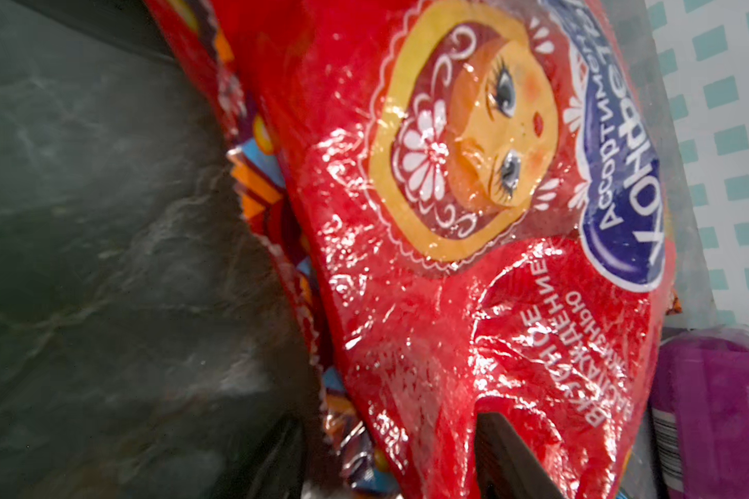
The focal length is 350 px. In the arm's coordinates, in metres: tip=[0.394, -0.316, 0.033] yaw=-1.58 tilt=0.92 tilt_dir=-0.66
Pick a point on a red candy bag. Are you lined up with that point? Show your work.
Red candy bag: pixel (435, 82)
Going straight down, the gripper lands at: (383, 436)
Offset right in the picture ~ -0.009 m (measured parallel to the ground, though from here the point appears right of the landing spot)
Offset up in the picture ~ 0.082 m
Picture right, in the arm's axes = (cos(yaw), sin(yaw)) = (cos(-1.58), sin(-1.58)) = (-0.009, -1.000)
Picture up, in the arm's axes = (-sin(yaw), cos(yaw)) = (1.000, -0.009)
Move = offset right * picture right + offset up * picture up = -0.009 * (-0.009, -1.000) + 0.082 * (1.000, -0.009) = (0.082, 0.008) m
Target = tip + move = (0.394, -0.316) + (0.082, 0.008) = (0.476, -0.308) m
Distance to move = sqrt(0.082**2 + 0.008**2) = 0.082 m
Lined up (within 0.02 m)? 0.082 >= 0.02, so no
